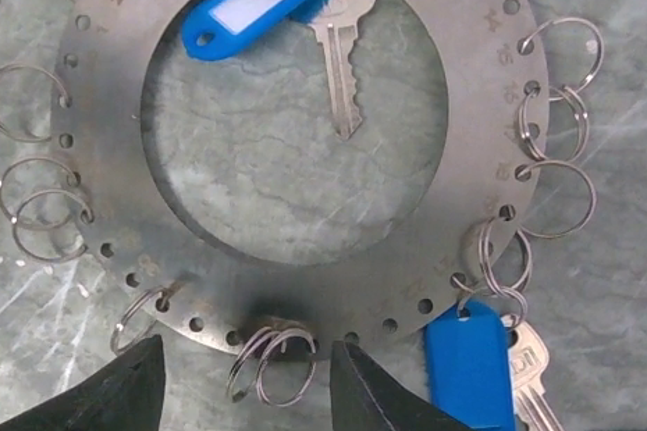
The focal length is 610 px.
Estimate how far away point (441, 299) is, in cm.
17.2
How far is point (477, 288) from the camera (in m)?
0.171
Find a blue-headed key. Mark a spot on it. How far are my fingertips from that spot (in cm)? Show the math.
Where the fingertips would meet: pixel (247, 352), depth ≈ 14.9 cm
Blue-headed key: pixel (466, 345), depth ≈ 16.9 cm
Forward = object depth - fingertip depth = 16.9 - 14.9 = 2.0 cm
Right of the fingertips ≈ 6.1 cm
Down from the fingertips ≈ 0.1 cm
Total distance = √(forward² + right² + down²) = √(2.0² + 6.1² + 0.1²) = 6.4 cm
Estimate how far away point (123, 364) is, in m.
0.124
